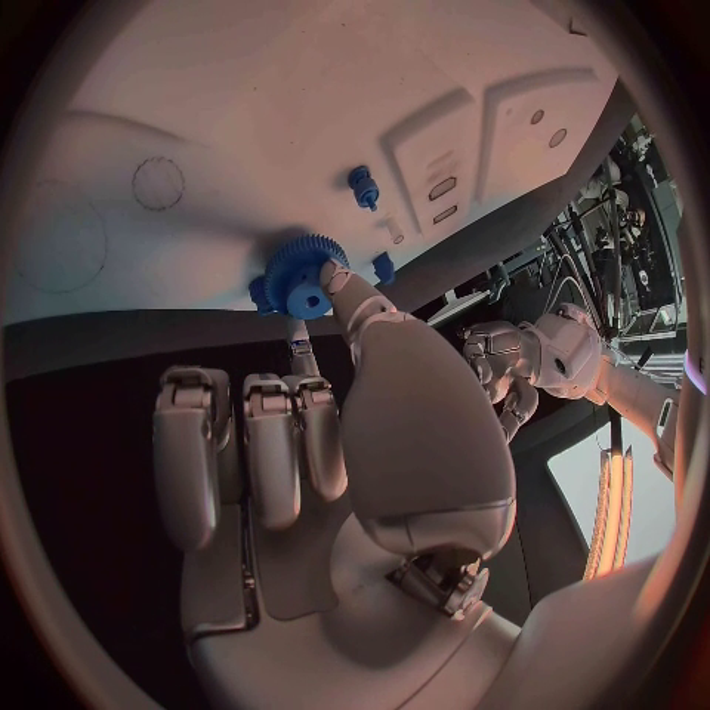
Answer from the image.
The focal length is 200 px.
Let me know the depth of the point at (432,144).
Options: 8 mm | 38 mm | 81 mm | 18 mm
81 mm
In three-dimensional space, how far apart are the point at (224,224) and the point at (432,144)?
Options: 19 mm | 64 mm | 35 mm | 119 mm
119 mm
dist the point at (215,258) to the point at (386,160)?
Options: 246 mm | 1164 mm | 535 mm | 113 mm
113 mm
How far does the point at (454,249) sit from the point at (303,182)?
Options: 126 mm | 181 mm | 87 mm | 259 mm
259 mm
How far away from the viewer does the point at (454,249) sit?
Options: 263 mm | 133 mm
263 mm
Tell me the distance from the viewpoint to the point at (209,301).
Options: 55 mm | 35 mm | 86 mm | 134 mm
134 mm
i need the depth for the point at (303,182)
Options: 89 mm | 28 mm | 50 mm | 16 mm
89 mm
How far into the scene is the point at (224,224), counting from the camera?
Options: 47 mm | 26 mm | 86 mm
86 mm
